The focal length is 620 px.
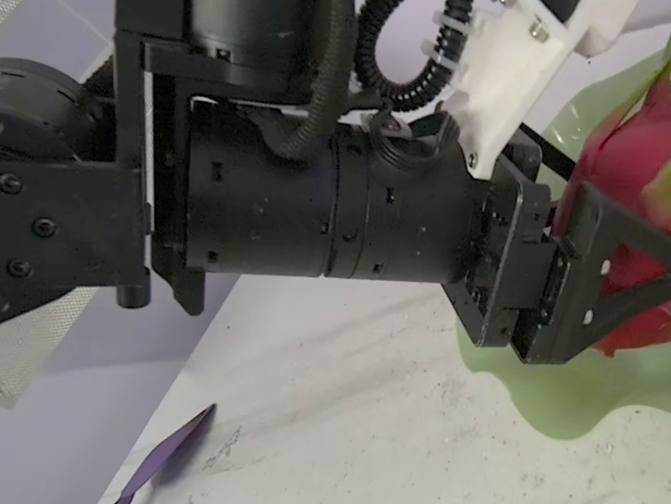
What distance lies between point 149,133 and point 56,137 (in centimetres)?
2.4

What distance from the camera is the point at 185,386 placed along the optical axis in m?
0.701

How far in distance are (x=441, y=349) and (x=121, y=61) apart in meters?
0.294

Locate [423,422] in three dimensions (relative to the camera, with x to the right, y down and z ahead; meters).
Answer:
(0.060, 0.105, 0.404)

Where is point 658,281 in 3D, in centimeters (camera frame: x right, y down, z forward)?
(13.5, 1.1, 23.9)

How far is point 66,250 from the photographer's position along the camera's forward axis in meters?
0.202

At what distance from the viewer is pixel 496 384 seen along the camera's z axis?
374mm

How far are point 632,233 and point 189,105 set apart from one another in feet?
0.509

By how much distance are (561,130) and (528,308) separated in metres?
0.185

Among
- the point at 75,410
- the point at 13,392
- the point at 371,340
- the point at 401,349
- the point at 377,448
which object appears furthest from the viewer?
the point at 75,410

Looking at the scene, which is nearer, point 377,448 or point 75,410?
point 377,448

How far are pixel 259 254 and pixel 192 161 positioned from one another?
0.035 metres

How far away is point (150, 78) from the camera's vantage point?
0.203 meters

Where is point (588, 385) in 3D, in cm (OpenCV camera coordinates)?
(12.5, 6.2, 28.7)

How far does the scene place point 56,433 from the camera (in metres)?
0.725

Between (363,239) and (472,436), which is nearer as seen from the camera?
(363,239)

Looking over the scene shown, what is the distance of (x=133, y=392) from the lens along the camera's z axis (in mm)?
757

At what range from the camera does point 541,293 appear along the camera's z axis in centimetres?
22.5

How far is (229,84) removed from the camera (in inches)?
7.94

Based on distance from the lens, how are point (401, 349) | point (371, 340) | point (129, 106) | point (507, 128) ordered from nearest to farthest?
point (129, 106), point (507, 128), point (401, 349), point (371, 340)

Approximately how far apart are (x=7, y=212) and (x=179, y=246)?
4.7 centimetres

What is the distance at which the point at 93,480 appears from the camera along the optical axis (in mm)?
741

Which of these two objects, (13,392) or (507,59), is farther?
(13,392)
